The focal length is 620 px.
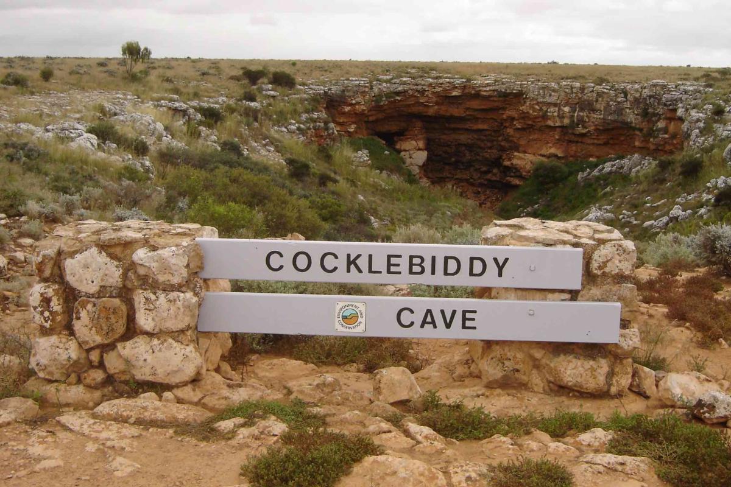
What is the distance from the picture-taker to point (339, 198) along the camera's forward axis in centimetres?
1994

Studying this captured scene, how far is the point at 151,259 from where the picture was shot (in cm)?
412

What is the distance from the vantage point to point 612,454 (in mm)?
3342

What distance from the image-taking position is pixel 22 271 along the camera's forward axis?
7.23 metres

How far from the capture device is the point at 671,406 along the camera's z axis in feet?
13.6

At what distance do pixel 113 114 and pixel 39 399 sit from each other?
51.9 feet

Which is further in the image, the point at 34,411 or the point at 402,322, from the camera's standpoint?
the point at 402,322

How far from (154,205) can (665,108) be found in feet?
79.5

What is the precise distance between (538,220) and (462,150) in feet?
93.6

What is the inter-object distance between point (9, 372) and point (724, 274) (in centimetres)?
782

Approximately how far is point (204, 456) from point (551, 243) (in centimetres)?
278

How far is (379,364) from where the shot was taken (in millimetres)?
5086

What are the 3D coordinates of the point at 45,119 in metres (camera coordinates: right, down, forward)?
(-8.32, -3.22, 16.08)

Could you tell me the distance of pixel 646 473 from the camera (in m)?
3.18

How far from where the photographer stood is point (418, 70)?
31984mm

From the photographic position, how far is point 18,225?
339 inches

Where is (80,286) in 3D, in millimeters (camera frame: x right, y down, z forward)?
(-1915, 288, 4152)

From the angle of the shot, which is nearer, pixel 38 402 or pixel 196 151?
pixel 38 402

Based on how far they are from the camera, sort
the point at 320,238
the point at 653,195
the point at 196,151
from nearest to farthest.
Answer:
the point at 320,238 → the point at 196,151 → the point at 653,195

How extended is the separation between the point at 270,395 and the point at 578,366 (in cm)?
218

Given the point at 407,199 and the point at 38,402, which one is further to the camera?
the point at 407,199

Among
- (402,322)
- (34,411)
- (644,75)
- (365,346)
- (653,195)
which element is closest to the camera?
(34,411)

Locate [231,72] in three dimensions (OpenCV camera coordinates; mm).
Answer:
(-6826, -8723, 31594)
